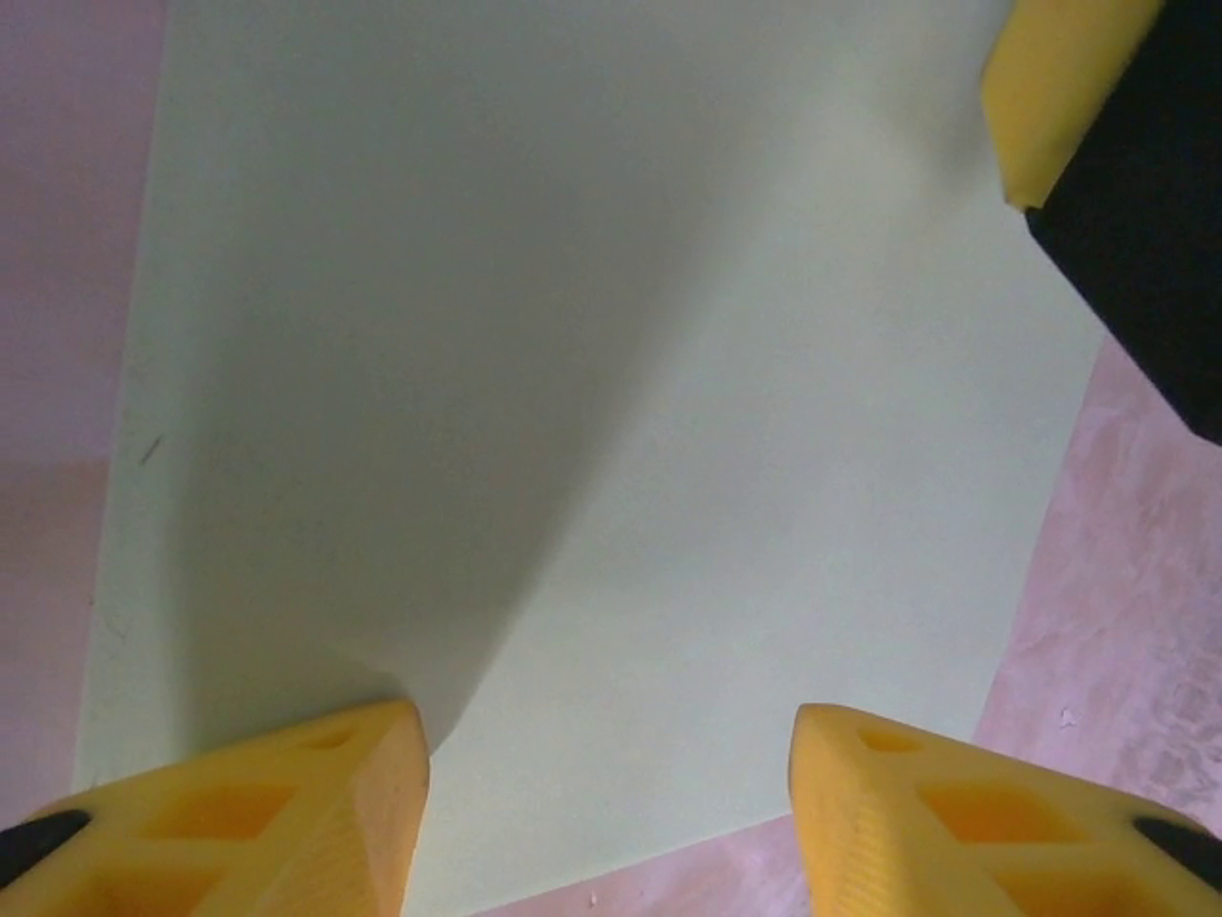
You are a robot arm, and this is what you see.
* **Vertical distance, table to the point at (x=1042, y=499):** 0.000m
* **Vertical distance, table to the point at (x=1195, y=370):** 0.049m
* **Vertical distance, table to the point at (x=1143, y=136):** 0.039m
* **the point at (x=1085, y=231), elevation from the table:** 0.035m
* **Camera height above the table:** 0.078m
